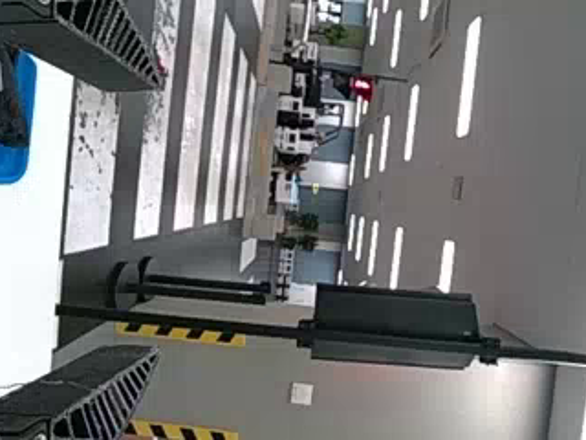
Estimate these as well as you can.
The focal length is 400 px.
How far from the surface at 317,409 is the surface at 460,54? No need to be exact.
4.2 meters
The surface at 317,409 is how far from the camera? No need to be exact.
2.4 meters
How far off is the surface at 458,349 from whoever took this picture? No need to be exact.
1.6 meters
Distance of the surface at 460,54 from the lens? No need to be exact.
4.6 meters
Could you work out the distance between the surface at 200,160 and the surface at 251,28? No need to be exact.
2.7 meters
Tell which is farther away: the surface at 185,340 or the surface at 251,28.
the surface at 251,28
